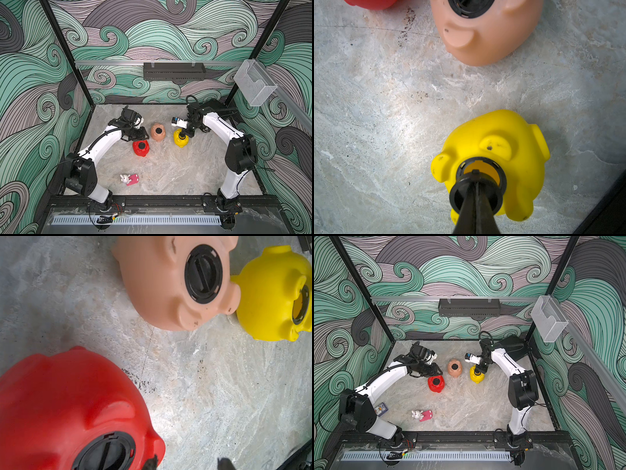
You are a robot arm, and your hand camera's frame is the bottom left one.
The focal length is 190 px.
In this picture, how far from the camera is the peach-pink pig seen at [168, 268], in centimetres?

About 14.8 cm.

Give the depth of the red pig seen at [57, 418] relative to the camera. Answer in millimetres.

It's about 125 mm away.

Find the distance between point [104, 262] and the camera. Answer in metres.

Depth: 0.222 m.

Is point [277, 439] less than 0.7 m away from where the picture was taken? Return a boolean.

True

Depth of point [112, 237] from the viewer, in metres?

Roughly 0.223 m.

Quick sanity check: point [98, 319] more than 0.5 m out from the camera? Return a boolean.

False

